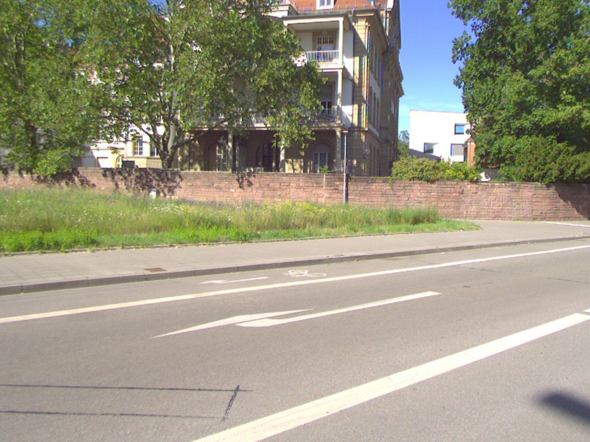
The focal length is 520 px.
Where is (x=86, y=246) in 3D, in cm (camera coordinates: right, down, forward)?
(-463, 54, 1160)

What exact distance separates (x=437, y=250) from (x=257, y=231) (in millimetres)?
5201

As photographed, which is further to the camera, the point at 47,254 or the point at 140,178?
the point at 140,178

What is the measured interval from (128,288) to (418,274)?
5514 mm

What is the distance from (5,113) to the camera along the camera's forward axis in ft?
118

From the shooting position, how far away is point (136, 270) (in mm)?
9442

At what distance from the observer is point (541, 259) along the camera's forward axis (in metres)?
13.3

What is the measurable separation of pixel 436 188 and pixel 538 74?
10083 millimetres

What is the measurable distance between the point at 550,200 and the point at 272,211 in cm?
2183

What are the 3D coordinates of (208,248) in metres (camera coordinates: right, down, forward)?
(-2.11, 0.62, 12.71)

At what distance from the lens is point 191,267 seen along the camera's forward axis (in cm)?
1002

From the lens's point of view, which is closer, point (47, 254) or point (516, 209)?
point (47, 254)

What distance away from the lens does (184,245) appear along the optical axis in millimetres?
12989

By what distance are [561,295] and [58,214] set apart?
1122 cm

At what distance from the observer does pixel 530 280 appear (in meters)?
9.85

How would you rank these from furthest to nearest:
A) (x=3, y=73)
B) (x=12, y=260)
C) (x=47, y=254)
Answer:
(x=3, y=73) > (x=47, y=254) > (x=12, y=260)

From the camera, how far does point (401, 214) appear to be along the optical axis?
70.7ft

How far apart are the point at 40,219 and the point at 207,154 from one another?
1326 inches

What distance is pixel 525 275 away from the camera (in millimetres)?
10412

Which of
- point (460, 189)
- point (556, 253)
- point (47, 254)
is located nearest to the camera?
point (47, 254)

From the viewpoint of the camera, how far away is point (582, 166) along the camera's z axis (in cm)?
3144

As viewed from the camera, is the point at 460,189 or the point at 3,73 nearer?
the point at 460,189

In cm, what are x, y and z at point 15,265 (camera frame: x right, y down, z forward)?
(-505, 77, 944)
